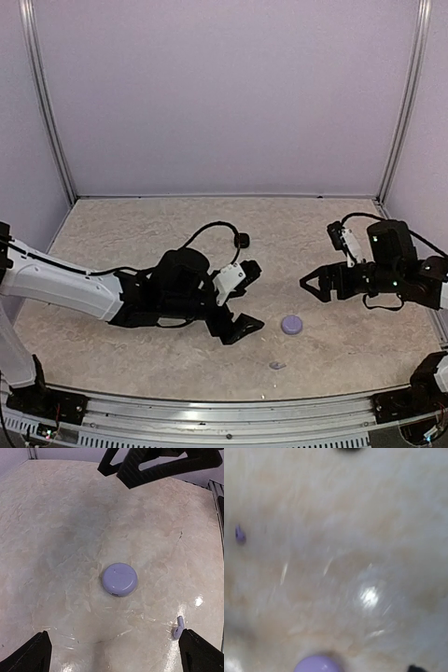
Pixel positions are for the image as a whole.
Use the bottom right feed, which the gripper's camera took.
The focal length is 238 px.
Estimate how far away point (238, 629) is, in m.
0.278
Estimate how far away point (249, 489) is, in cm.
36.4
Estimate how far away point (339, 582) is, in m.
0.250
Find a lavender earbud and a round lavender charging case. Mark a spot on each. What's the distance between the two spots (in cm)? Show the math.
Lavender earbud: at (240, 534), depth ≈ 32.5 cm
Round lavender charging case: at (316, 665), depth ≈ 20.8 cm
Offset across the image ≈ 16.6 cm
Depth offset = 32.5 − 20.8 = 11.7 cm
Total distance = √(offset across the image² + depth offset²) = √(16.6² + 11.7²) = 20.3 cm
